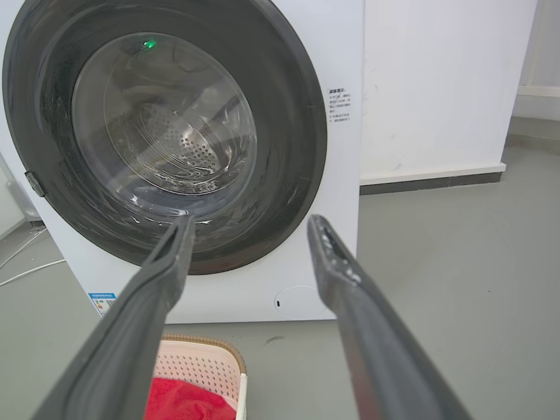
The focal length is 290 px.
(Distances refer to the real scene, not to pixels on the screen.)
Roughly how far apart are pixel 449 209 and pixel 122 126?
3.388 feet

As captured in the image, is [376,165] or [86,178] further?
[376,165]

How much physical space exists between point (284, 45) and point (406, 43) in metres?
0.748

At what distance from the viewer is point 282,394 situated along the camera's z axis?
1.847 feet

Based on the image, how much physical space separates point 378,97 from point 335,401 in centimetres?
87.9

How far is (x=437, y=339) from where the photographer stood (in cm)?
63.9

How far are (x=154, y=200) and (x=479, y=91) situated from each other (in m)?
1.057

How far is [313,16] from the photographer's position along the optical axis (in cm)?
36.8

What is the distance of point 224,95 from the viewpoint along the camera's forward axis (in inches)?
16.60

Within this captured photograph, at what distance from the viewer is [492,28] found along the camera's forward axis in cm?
88.1

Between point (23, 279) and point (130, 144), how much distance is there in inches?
35.51

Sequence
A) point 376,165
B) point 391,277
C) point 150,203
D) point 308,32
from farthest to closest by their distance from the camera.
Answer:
point 376,165 → point 391,277 → point 150,203 → point 308,32

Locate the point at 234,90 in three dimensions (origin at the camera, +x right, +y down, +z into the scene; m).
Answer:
(-0.066, -0.172, 0.407)

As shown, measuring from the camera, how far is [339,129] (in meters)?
0.444

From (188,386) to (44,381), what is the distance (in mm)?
379

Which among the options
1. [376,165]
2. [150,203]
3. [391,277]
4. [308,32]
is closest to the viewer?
[308,32]

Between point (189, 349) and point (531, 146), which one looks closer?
point (189, 349)

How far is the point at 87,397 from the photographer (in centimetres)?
5.4

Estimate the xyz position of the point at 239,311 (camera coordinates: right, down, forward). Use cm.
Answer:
(-9.6, 23.7, 66.5)

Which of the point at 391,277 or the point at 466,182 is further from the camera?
the point at 466,182

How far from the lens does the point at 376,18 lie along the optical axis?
0.856 meters

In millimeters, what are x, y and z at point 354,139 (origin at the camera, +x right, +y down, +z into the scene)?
(112, -108, 453)

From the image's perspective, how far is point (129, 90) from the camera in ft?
1.396
